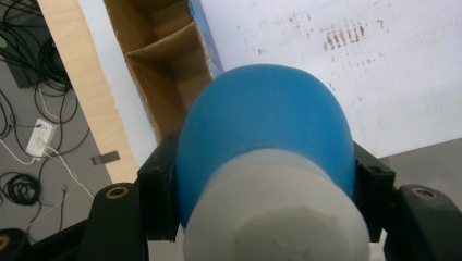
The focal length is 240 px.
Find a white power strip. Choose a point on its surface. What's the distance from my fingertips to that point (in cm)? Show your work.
Where the fingertips would meet: at (251, 146), depth ≈ 11.4 cm
White power strip: at (39, 137), depth ≈ 122.9 cm
Forward = object depth - fingertip depth = 122.9 - 11.4 = 111.5 cm
Right of the fingertips ≈ -101.3 cm
Down from the fingertips ≈ 2.6 cm
Straight-line distance = √(forward² + right² + down²) = √(111.5² + (-101.3)² + 2.6²) = 150.7 cm
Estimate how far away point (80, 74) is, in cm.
49.3
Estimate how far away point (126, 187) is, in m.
0.072
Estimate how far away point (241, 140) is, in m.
0.072
